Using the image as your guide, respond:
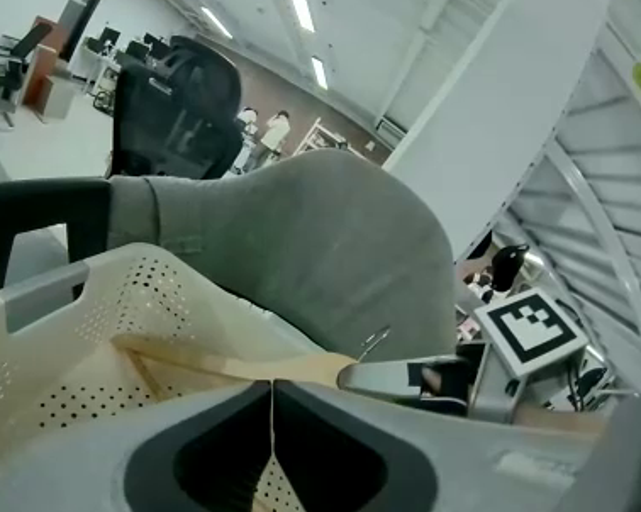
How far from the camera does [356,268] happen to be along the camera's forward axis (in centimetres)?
37.7

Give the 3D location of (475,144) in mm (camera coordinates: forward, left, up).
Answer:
(435, -294, 203)

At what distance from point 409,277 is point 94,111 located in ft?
15.627

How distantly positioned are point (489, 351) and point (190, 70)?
30.97 inches

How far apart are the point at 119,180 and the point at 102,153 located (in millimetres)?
2947

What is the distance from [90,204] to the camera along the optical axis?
0.154m

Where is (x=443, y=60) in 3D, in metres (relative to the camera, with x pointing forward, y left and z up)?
(2.428, -1.466, 2.183)

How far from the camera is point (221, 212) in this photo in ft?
0.926

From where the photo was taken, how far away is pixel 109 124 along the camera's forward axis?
2.635 m

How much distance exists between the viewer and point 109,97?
293.3 cm

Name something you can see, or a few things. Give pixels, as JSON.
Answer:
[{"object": "hanger", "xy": [229, 367]}]

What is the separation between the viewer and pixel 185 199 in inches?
9.36

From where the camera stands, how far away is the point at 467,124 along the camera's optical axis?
42.7cm

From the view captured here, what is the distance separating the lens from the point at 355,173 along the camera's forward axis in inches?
14.41

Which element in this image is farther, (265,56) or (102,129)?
(265,56)

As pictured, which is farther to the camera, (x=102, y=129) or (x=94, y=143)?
(x=102, y=129)

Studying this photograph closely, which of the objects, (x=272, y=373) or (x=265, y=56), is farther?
(x=265, y=56)

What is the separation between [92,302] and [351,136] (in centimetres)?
535.7
